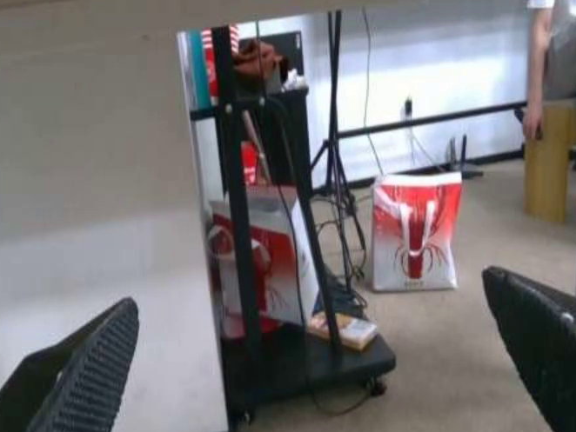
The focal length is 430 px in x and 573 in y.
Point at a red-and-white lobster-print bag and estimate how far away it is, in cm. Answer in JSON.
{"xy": [416, 207], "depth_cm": 142.7}
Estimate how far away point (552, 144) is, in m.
1.871
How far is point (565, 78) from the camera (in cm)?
180.1
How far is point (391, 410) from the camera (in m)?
1.000
